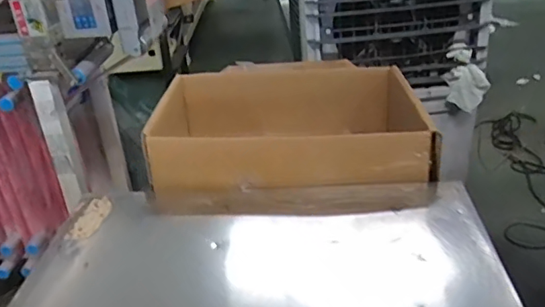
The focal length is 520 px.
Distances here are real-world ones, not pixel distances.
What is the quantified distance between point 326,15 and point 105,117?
77.8cm

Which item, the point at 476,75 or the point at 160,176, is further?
the point at 476,75

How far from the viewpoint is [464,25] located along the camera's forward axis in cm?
170.9

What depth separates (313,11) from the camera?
5.429 ft

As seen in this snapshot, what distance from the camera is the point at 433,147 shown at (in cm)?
92.2

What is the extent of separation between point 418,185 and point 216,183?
0.38 metres

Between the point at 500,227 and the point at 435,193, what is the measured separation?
125.3 centimetres

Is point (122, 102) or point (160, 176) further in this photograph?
point (122, 102)

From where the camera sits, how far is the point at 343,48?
1.73 meters

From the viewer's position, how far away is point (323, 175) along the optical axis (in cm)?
99.0

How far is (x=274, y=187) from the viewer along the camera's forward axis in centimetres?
100.7

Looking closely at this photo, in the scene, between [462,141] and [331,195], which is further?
[462,141]

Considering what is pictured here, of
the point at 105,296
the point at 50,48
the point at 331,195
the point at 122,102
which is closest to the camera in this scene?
the point at 105,296

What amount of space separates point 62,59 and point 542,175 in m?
2.05

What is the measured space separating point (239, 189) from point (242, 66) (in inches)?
22.30

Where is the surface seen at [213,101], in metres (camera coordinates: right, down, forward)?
(-0.146, -0.129, 1.283)

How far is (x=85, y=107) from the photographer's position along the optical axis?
1.64 metres

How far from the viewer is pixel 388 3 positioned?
5.482 feet

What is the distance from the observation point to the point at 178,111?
128.2 cm

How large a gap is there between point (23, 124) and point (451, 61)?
1.35 metres

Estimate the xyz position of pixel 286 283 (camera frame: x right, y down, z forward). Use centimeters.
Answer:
(2.1, 18.7, 75.4)

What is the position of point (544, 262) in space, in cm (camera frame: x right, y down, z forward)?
(98.5, 39.6, 185.7)

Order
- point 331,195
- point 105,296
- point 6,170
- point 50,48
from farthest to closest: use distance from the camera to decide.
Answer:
point 6,170 > point 50,48 > point 331,195 > point 105,296
